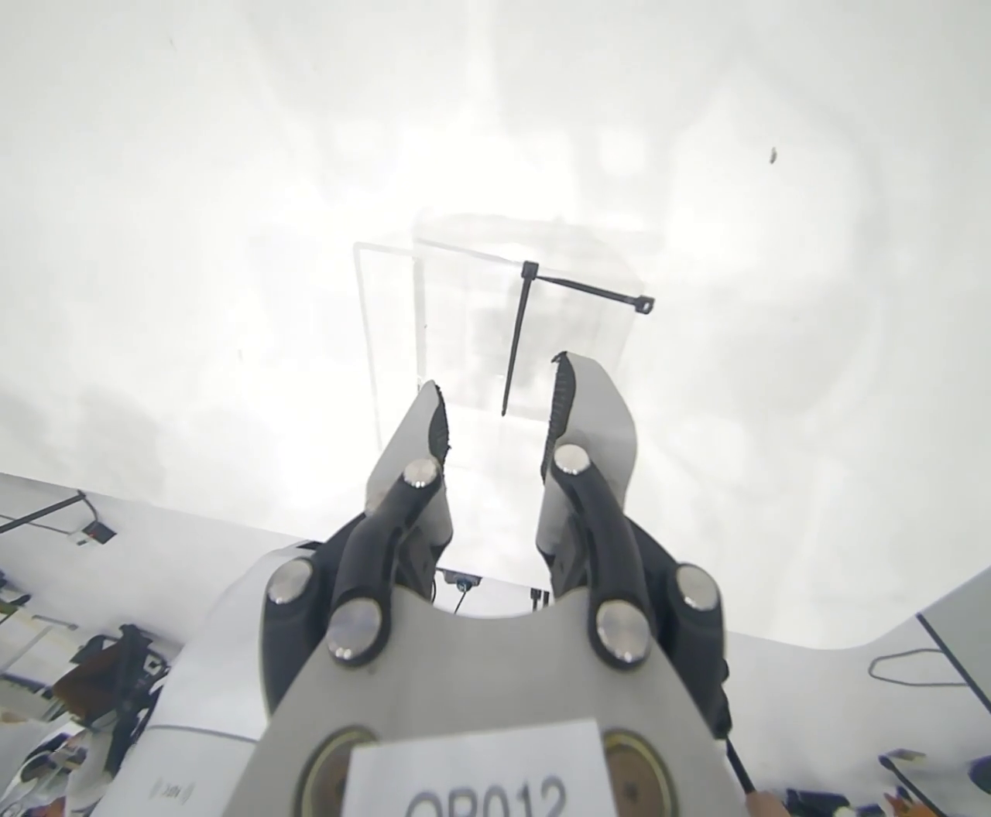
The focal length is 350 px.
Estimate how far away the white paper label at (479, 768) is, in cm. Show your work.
Physical size ≈ 3.2 cm
Edge pixels: (349, 768), (605, 768)
Apparent size = 605 - 349 = 256 px
Depth = focal length × physical size / apparent size = 350 × 3.2 / 256 = 4.4 cm
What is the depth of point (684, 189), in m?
0.12
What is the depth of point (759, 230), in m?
0.12
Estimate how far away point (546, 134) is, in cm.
11.9
